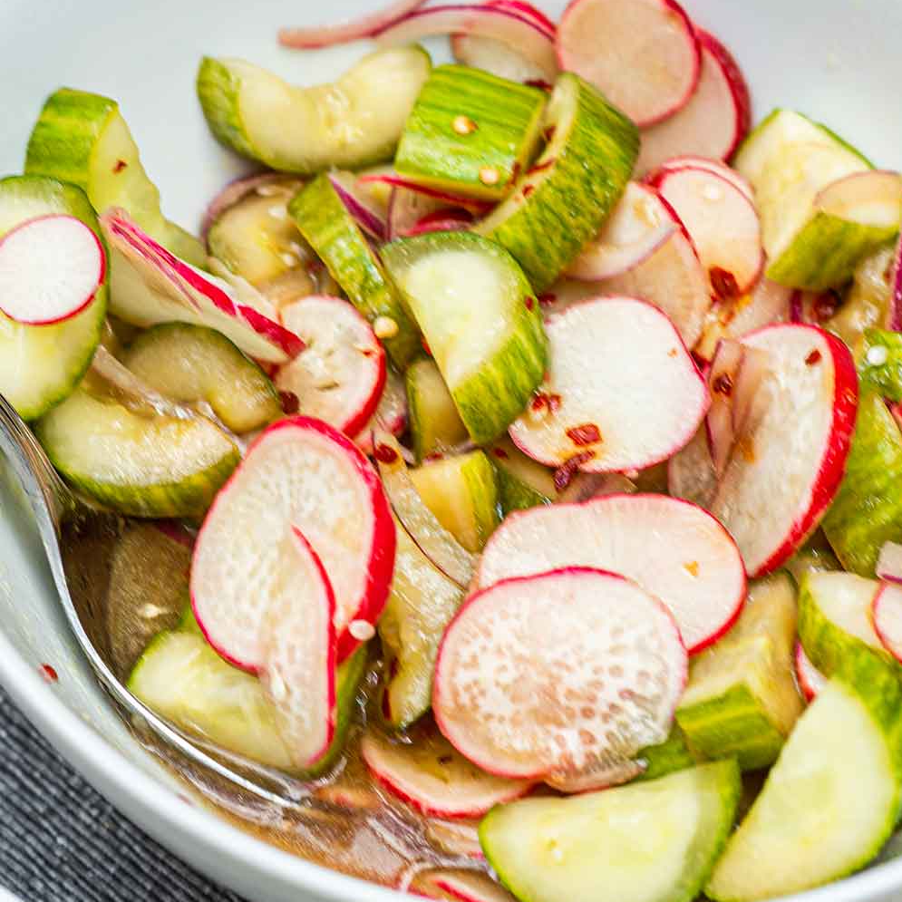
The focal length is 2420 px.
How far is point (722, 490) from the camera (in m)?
0.34
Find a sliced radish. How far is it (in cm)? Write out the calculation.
Pixel: (635, 554)
Endpoints: (500, 528), (745, 580)
Span in pixels = √((745 - 500)² + (580 - 528)²) = 250 px
Actual span ≈ 3.4 cm
Depth = focal length · actual span / span in pixels = 2420 · 3.4 / 250 = 32.9 cm
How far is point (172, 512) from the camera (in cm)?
33.3
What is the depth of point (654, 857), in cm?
29.8
